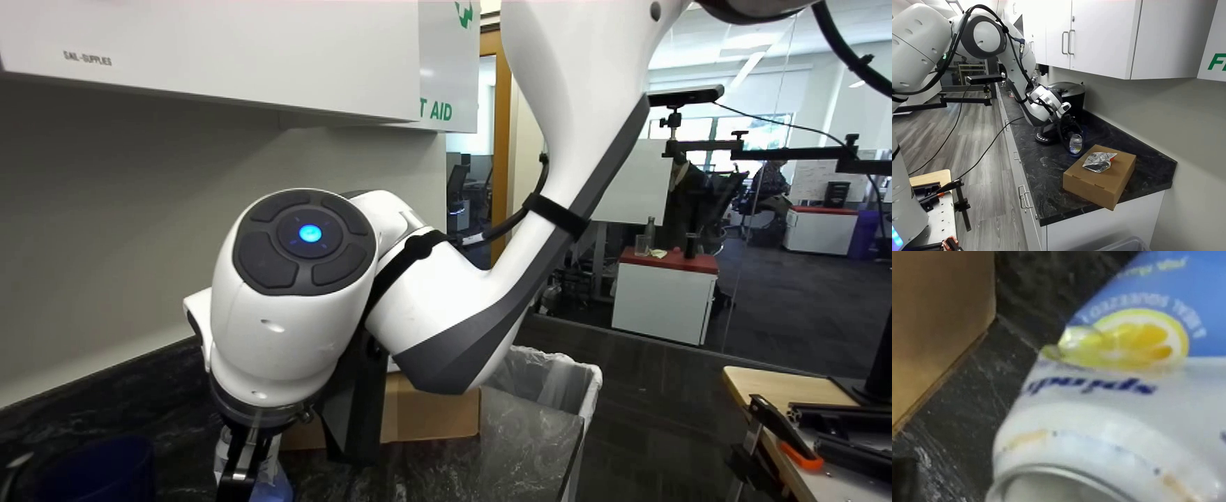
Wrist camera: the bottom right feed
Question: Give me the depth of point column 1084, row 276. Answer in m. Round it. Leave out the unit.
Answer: 0.25

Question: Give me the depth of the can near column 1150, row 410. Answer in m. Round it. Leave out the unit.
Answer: 0.14

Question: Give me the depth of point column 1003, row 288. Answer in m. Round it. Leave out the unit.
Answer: 0.27

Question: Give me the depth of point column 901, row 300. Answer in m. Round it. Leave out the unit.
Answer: 0.22

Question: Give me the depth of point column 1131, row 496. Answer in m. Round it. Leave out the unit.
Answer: 0.13

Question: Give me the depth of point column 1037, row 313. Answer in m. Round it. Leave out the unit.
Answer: 0.27

